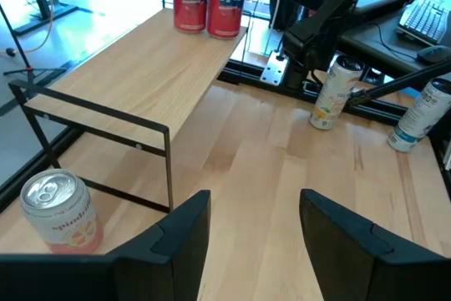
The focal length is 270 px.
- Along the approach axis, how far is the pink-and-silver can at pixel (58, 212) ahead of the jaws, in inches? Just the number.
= 5.9
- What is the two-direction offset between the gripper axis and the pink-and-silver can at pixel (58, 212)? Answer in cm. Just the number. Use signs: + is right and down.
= -19.1, 10.1
